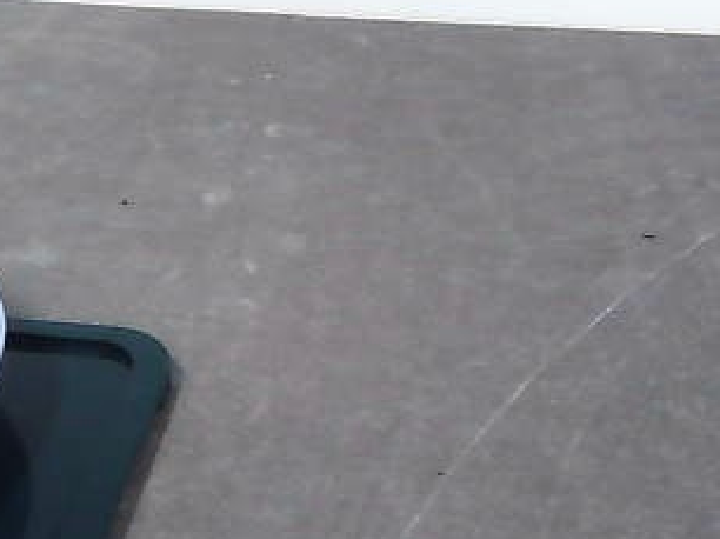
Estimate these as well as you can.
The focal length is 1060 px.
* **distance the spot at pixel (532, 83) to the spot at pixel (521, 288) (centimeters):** 24
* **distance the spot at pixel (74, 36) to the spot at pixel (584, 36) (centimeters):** 32
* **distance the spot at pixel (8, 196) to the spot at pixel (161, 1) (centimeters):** 30
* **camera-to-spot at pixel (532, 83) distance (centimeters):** 63
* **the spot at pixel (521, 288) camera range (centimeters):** 42
